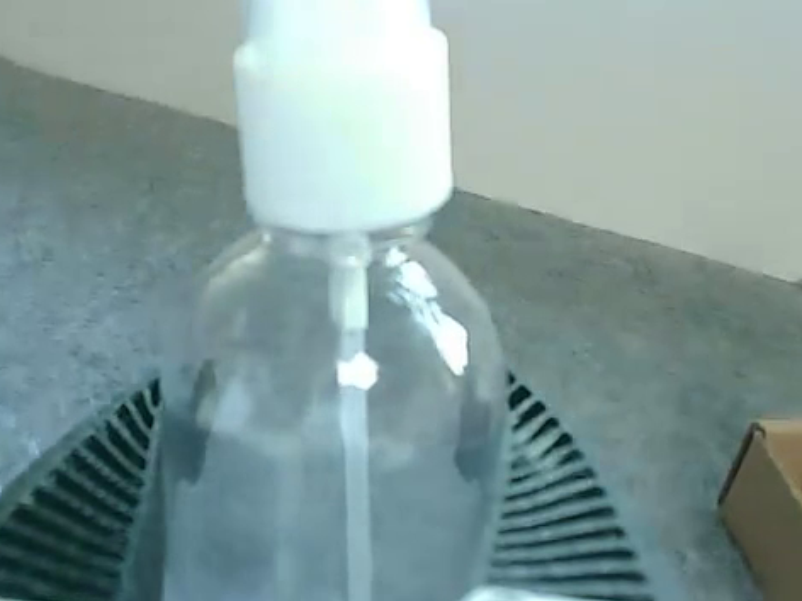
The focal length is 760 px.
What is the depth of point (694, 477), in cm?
28.9
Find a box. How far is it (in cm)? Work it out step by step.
Location: (777, 498)
Edges: (768, 420), (768, 600)
Size in pixels = 600 - 420 = 180 px
Actual size ~ 5.6 cm
Depth = focal length * actual size / size in pixels = 760 * 5.6 / 180 = 23.6 cm
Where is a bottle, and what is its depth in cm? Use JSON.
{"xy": [335, 396], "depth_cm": 10.6}
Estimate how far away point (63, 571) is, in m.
0.10
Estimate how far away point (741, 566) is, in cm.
25.5
